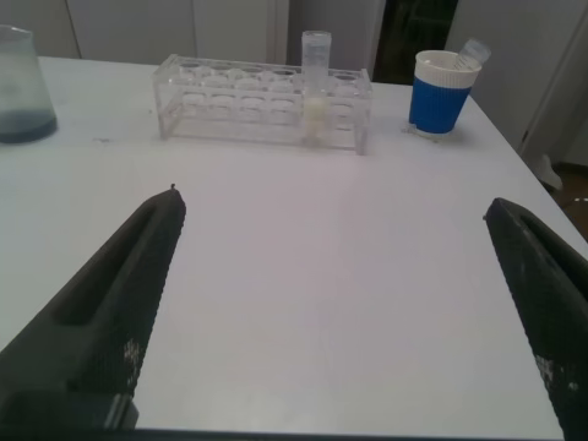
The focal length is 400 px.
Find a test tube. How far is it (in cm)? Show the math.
Pixel: (315, 92)
Opposite edges: (315, 141), (317, 31)
Apparent span = sqrt((317 - 315)^2 + (141 - 31)^2) = 110 px
Actual span ≈ 11.8 cm
Depth = focal length * actual span / apparent span = 400 * 11.8 / 110 = 42.9 cm
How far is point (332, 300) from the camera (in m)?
0.290
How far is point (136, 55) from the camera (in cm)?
134.0
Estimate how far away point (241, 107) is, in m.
0.469
